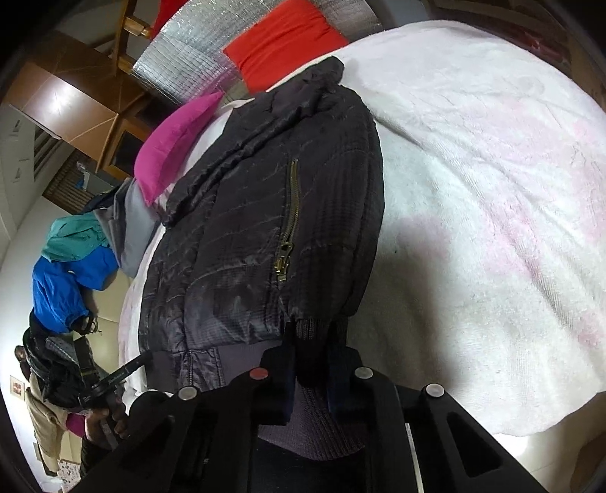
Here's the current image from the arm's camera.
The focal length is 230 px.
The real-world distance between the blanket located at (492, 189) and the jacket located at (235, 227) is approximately 0.244 metres.
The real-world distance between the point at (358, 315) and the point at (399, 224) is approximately 0.070 metres.
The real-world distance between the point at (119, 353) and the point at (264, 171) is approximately 0.798 metres.
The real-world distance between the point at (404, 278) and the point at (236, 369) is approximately 0.151 metres.
